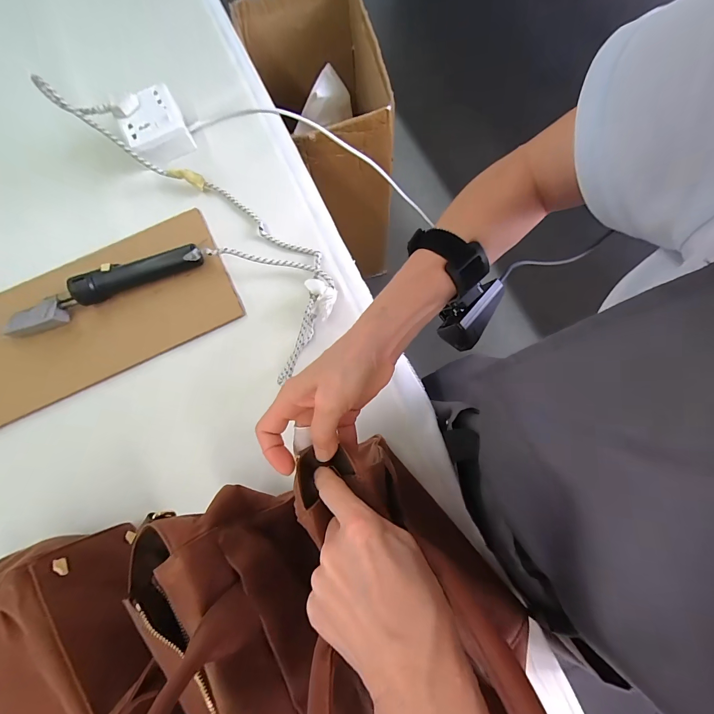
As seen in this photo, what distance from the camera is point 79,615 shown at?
10.92 inches

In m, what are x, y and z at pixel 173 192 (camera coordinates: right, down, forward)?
(-0.276, -0.248, 0.505)

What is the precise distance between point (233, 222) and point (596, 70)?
1.442ft

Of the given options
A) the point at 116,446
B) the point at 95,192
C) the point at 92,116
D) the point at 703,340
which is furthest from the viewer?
the point at 95,192

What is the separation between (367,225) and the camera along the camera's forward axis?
1.151 m

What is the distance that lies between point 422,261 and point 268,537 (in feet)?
0.947

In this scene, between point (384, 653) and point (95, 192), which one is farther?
point (95, 192)

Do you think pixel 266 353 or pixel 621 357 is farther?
pixel 266 353

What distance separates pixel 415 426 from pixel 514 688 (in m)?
0.259

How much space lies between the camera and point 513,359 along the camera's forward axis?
18.2 centimetres

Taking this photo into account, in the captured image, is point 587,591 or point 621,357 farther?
point 587,591

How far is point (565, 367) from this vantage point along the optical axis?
152mm

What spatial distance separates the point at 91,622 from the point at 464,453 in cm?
35.6

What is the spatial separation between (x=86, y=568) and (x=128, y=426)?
159mm

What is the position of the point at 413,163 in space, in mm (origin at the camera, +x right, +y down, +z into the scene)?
(218, -750, 1303)

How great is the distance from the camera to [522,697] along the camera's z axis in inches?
5.73

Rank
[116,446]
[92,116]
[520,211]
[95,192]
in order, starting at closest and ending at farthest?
[520,211] < [116,446] < [92,116] < [95,192]

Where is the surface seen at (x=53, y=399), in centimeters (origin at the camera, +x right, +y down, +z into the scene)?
(-38.5, 5.4, 42.5)

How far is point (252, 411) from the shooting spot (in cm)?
40.5

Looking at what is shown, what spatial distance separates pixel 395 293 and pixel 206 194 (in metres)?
0.395

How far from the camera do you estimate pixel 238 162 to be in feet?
1.661

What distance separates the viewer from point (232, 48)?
579 millimetres

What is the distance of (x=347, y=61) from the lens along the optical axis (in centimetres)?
98.6
